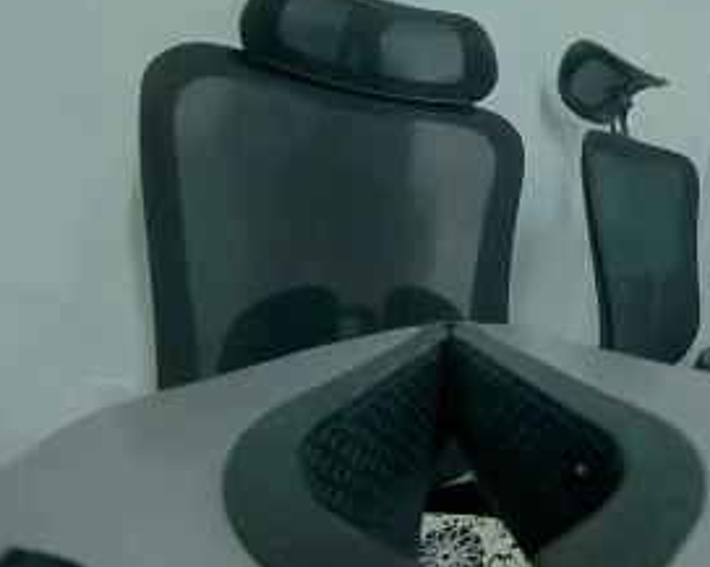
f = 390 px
farther from viewpoint the surface at (468, 356) vs the surface at (486, 252):
The surface at (486, 252)
nearest pick (the surface at (478, 79), the surface at (507, 3)):
The surface at (478, 79)
the surface at (604, 16) camera depth:
72.1 cm
the surface at (507, 3) ↔ the surface at (478, 79) distance:
34.0 cm
